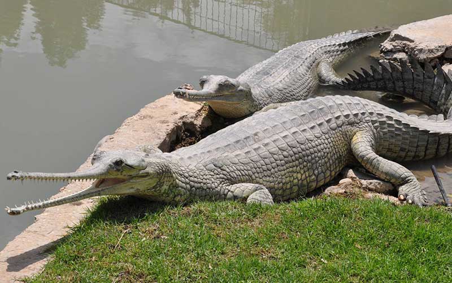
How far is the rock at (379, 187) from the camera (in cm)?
560.9
